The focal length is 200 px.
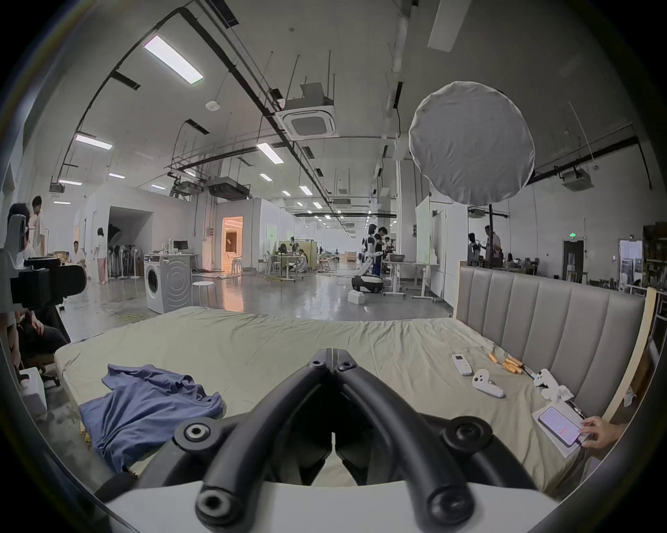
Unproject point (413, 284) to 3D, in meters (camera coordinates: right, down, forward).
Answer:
(2.298, 0.520, 5.372)

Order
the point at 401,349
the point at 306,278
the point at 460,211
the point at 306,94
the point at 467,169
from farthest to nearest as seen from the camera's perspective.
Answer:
1. the point at 306,278
2. the point at 306,94
3. the point at 460,211
4. the point at 467,169
5. the point at 401,349

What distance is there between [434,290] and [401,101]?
507.8cm

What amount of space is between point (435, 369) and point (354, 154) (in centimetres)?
813.6

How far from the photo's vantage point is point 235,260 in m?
6.452

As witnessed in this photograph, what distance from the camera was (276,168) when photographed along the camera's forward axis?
7.252m

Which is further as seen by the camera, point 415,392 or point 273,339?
point 273,339

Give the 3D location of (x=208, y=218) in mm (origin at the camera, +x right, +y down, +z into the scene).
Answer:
(-5098, -1967, 6846)

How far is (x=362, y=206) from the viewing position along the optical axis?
7.807m

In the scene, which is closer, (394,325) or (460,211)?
(394,325)

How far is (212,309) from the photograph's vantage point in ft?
4.030

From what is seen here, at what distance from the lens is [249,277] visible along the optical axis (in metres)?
6.240

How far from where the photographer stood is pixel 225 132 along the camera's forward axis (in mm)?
5194

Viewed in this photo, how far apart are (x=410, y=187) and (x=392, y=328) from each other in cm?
602.9

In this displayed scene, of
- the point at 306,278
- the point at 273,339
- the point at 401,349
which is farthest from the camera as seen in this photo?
the point at 306,278

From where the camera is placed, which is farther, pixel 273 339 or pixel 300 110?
pixel 300 110

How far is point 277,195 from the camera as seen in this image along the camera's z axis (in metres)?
8.001

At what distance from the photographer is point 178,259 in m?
2.236

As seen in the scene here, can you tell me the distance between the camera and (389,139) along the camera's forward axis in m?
5.743

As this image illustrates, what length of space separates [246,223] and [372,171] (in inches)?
219.81

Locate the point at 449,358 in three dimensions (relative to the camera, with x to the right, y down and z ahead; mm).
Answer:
(474, 375, 660)

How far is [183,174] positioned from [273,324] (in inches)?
284.56

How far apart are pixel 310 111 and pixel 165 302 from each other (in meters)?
3.672
